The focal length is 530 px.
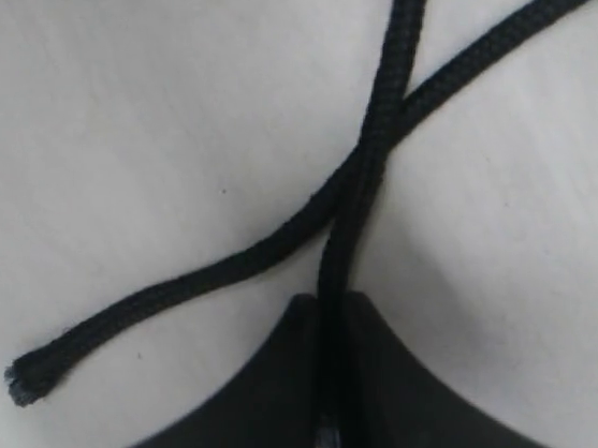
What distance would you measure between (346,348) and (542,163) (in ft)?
0.197

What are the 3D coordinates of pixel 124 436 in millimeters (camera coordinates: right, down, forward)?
(-44, 53, 137)

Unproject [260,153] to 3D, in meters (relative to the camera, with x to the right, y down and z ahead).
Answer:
(-0.009, -0.016, 0.123)

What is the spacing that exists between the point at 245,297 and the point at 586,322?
3.07 inches

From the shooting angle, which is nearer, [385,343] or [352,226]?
[385,343]

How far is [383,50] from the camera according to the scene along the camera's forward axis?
0.116m

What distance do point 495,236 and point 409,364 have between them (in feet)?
0.154

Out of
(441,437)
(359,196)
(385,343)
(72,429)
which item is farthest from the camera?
(72,429)

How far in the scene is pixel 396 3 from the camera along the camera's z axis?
114 millimetres

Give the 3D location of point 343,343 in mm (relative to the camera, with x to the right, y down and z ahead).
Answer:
(8, 23, 102)

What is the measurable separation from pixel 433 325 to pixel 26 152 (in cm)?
10.6

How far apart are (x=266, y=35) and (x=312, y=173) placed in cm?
3.3

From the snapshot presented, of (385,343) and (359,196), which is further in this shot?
(359,196)

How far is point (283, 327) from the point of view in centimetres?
9.9

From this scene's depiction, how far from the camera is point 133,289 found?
131 millimetres

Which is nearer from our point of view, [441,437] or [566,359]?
[441,437]

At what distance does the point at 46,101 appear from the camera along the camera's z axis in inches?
5.05

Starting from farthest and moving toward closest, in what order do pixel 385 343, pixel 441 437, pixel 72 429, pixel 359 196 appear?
pixel 72 429
pixel 359 196
pixel 385 343
pixel 441 437

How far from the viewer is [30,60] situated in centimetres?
12.7

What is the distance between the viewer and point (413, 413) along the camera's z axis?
70 mm

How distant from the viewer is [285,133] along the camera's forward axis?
12.2 cm

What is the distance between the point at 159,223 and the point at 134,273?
0.046 ft

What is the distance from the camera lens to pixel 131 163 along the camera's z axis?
0.128 meters
